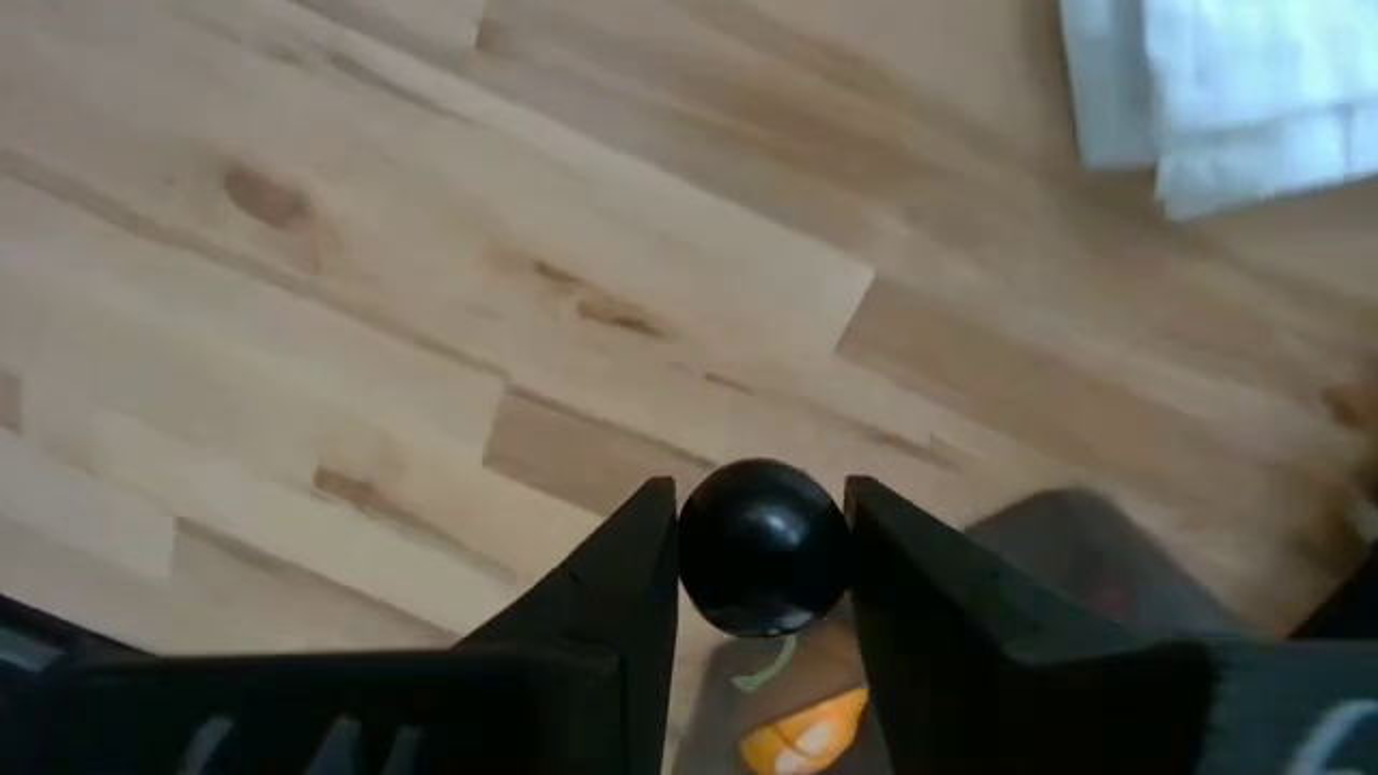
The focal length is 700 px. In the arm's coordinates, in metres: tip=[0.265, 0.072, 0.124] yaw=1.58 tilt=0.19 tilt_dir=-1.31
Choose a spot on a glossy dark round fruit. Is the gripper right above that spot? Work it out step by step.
Glossy dark round fruit: at (763, 526)
Where the gripper would land: (771, 506)
Offset right in the image ~ 0.000 m
Offset up in the image ~ 0.007 m (as if seen from straight overhead; perspective puts the point's pixel below the landing spot)
Image right, in the arm's axes = (cos(yaw), sin(yaw)) = (cos(1.58), sin(1.58)) = (-0.009, 1.000)
Image up, in the arm's axes = (-sin(yaw), cos(yaw)) = (-1.000, -0.009)
Move = offset right * image right + offset up * image up = 0.000 * (-0.009, 1.000) + 0.007 * (-1.000, -0.009) = (-0.007, 0.000) m
Target = tip + move = (0.265, 0.072) + (-0.007, 0.000) = (0.258, 0.072) m
Length of the move = sqrt((-0.007)**2 + 0.000**2) = 0.007 m
Lined up (within 0.02 m)? 0.007 < 0.02, so yes
